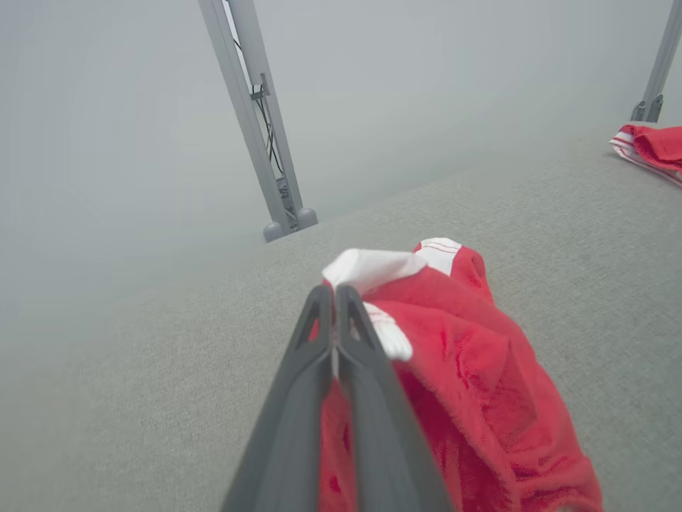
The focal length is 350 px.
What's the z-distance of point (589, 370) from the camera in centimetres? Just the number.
22.9
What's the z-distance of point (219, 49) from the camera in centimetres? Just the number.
53.2
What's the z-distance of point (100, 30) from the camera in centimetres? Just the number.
46.3
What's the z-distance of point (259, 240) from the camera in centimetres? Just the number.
72.3
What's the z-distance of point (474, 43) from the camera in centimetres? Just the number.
67.9
